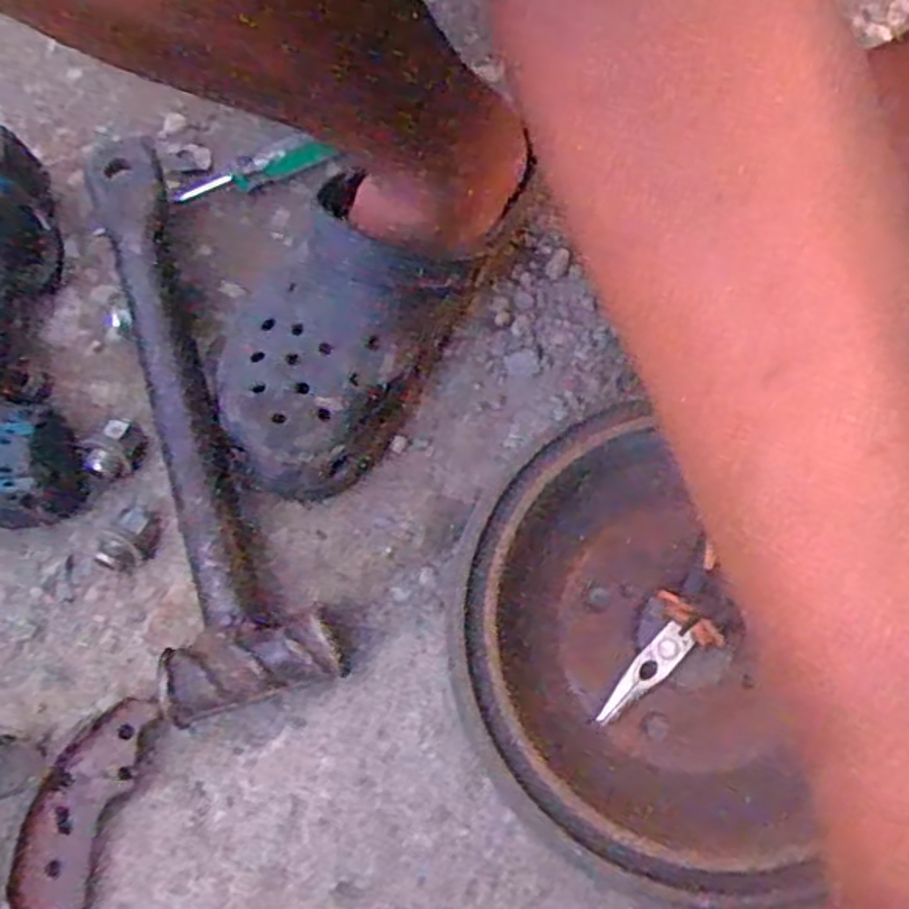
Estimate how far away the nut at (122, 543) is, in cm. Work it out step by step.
Edge pixels: (128, 508), (128, 571)
Actual size across the line of sight ≈ 3.6 cm
Size in the image = 571 - 508 = 63 px
Focal length ≈ 880 px
Depth = focal length · actual size / size in the image = 880 · 3.6 / 63 = 50.3 cm
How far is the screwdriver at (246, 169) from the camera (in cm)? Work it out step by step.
Edge pixels: (172, 203), (324, 144)
Actual size across the line of sight ≈ 10.6 cm
Size in the image = √((324 - 172)² + (203 - 144)²) = 163 px
Depth = focal length · actual size / size in the image = 880 · 10.6 / 163 = 57.2 cm
